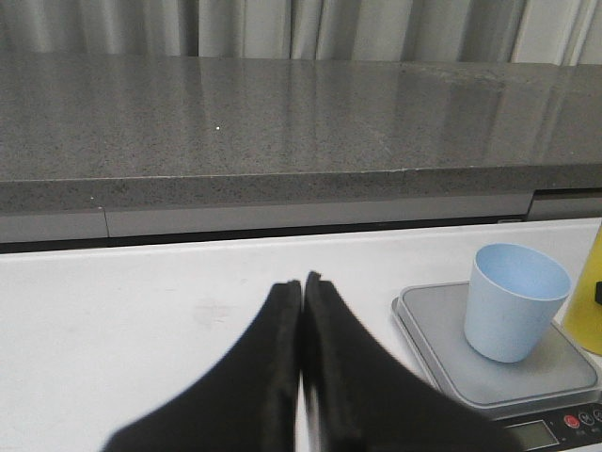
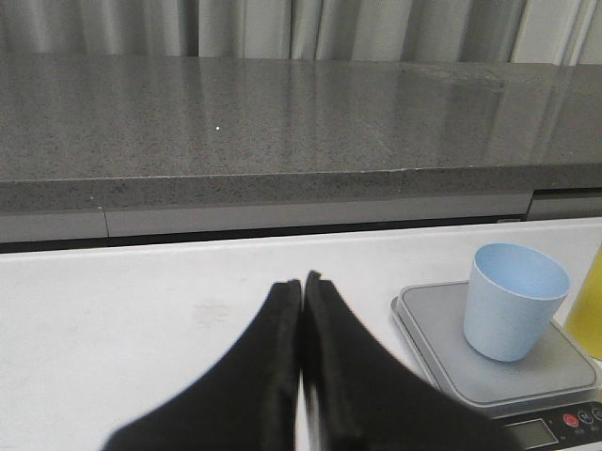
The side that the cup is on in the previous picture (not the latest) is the right.
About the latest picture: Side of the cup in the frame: right.
